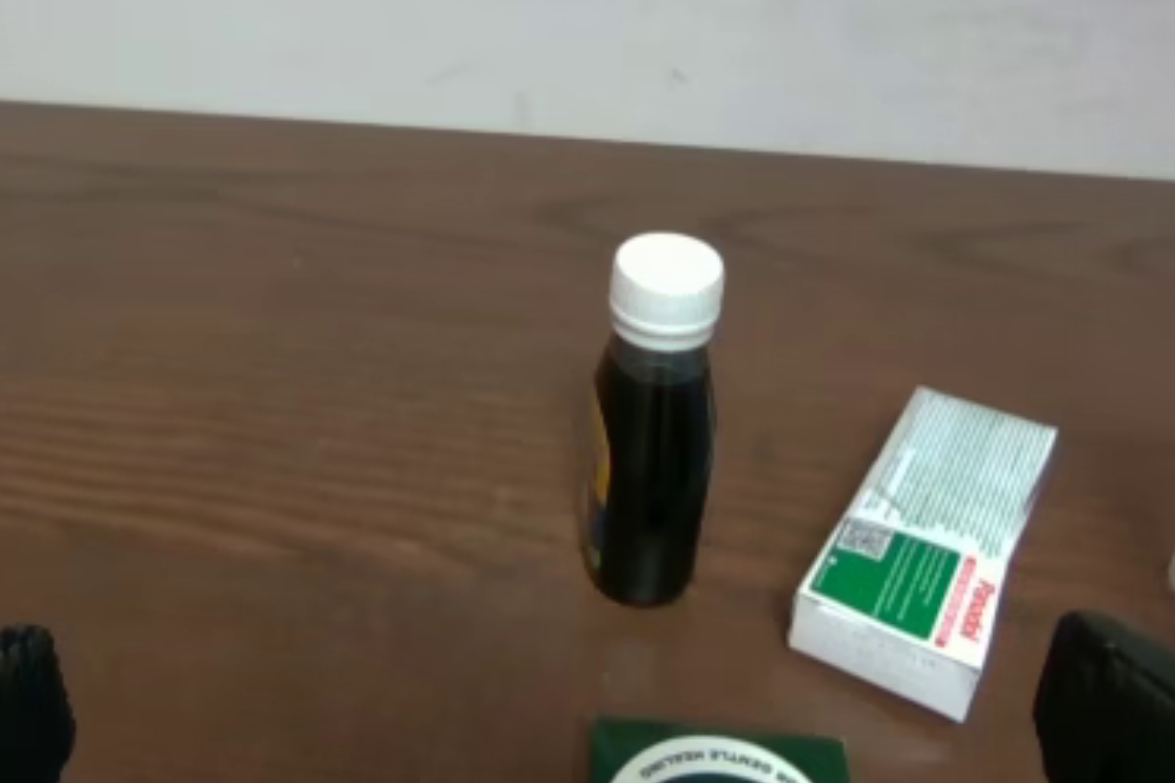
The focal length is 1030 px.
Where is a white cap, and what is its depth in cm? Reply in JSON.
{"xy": [664, 263], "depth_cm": 26.9}
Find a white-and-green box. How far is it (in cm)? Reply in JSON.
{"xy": [895, 601], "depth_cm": 28.4}
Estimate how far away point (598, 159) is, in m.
0.594
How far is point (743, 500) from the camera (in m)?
0.357
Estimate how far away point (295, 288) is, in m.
0.466
